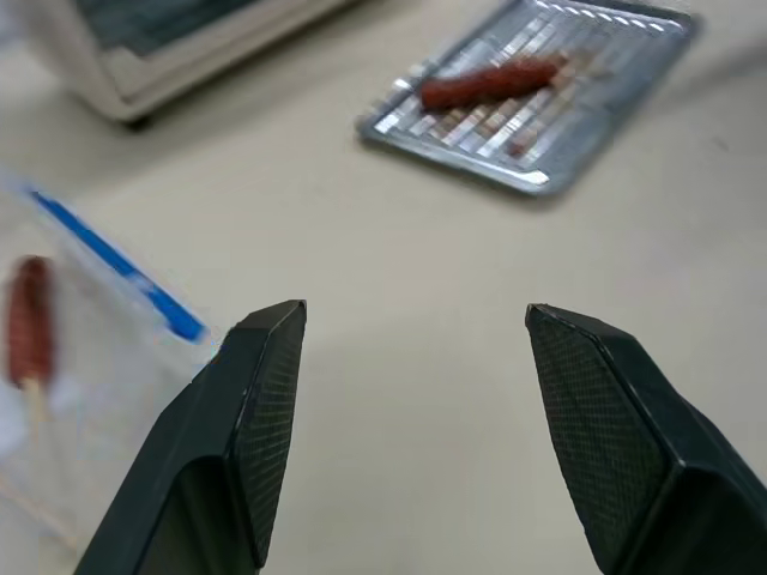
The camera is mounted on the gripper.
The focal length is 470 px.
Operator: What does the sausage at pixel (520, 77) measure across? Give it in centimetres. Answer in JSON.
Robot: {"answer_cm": 2.1}
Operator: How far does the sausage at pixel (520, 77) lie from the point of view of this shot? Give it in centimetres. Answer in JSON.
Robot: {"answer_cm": 29.0}
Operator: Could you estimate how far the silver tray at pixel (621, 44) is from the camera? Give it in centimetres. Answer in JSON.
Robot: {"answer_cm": 31.1}
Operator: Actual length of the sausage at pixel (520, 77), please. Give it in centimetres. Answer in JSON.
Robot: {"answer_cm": 9.2}
